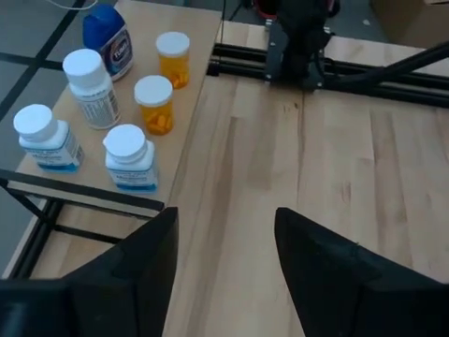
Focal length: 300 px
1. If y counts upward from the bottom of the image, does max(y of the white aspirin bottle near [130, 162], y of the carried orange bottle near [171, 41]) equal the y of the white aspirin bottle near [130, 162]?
no
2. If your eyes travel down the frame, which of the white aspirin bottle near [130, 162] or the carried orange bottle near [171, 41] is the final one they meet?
the white aspirin bottle
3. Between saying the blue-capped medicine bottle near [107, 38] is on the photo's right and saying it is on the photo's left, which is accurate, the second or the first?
the second
